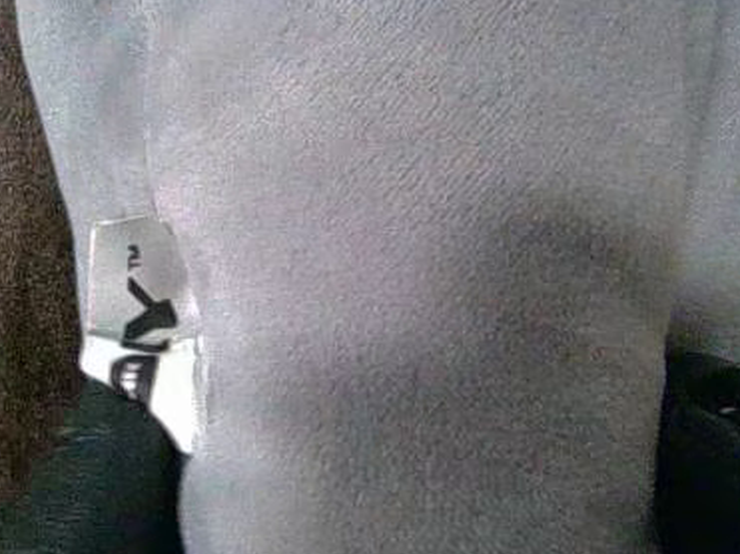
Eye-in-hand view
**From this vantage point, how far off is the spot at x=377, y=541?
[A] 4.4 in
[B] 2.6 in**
[B]

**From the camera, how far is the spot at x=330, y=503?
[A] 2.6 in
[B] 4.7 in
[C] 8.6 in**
[A]

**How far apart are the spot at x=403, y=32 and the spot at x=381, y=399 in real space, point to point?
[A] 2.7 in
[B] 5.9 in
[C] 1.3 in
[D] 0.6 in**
[C]

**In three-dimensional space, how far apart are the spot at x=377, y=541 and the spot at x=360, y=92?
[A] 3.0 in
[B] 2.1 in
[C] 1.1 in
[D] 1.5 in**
[D]

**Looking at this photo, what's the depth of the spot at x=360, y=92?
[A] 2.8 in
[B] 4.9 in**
[A]

